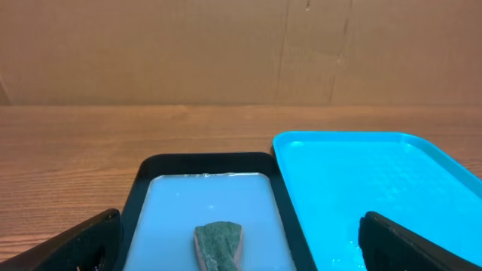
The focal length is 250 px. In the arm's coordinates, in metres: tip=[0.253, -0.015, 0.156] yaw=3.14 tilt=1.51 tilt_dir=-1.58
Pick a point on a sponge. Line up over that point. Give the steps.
Sponge: at (218, 236)
Where the gripper would land: below the picture
Offset right in the picture ≈ -0.016 m
Offset up in the picture ≈ 0.104 m
Picture right, in the arm's axes = (cos(yaw), sin(yaw)) = (cos(3.14), sin(3.14)) = (-1.000, 0.002)
Picture up, in the arm's axes = (-sin(yaw), cos(yaw)) = (-0.002, -1.000)
Move = offset right * picture right + offset up * picture up = -0.016 * (-1.000, 0.002) + 0.104 * (-0.002, -1.000) = (0.016, -0.104) m
Target = tip + move = (0.253, -0.015) + (0.016, -0.104) = (0.269, -0.119) m
Distance to move = sqrt(0.016^2 + (-0.104)^2) = 0.105 m
Already lined up (within 0.02 m)? 0.105 >= 0.02, so no
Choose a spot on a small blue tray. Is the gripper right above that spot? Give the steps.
Small blue tray: at (355, 173)
Where the gripper would land: below the picture
Offset right in the picture ≈ 0.193 m
Offset up in the picture ≈ 0.245 m
Picture right, in the arm's axes = (cos(yaw), sin(yaw)) = (cos(3.14), sin(3.14)) = (-1.000, 0.002)
Picture up, in the arm's axes = (-sin(yaw), cos(yaw)) = (-0.002, -1.000)
Move = offset right * picture right + offset up * picture up = 0.193 * (-1.000, 0.002) + 0.245 * (-0.002, -1.000) = (-0.193, -0.245) m
Target = tip + move = (0.253, -0.015) + (-0.193, -0.245) = (0.060, -0.260) m
Distance to move = sqrt((-0.193)^2 + (-0.245)^2) = 0.312 m
Lined up (within 0.02 m)? 0.312 >= 0.02, so no
